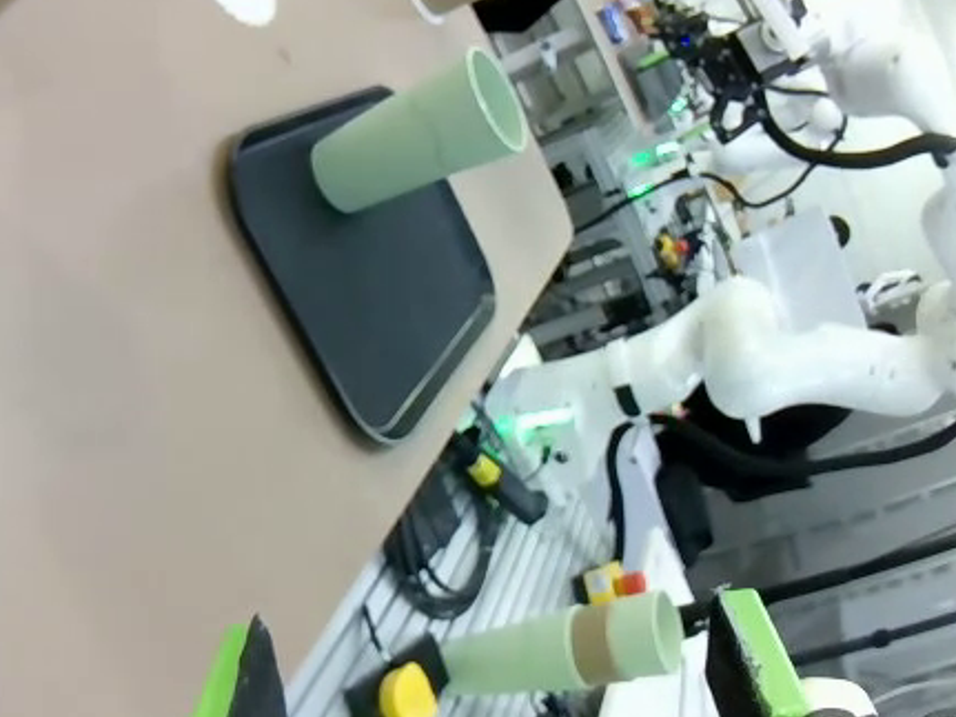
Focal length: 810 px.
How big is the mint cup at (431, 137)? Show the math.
Real size ≈ 17.3 cm
Endpoints: (328, 199), (513, 89)
Apparent size = √((513 - 328)² + (199 - 89)²) = 215 px
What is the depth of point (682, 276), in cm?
248.6
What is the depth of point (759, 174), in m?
2.36
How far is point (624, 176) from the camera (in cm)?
258.3
